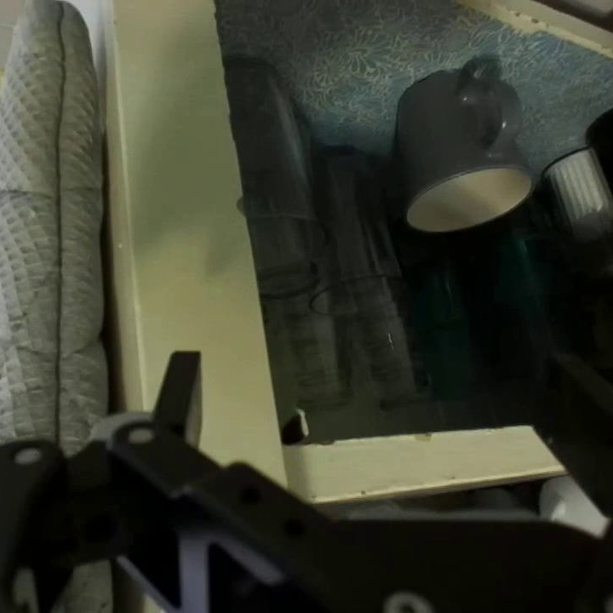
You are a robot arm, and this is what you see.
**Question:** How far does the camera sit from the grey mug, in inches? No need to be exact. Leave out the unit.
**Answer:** 18

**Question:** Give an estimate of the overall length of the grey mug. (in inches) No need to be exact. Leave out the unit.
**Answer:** 5

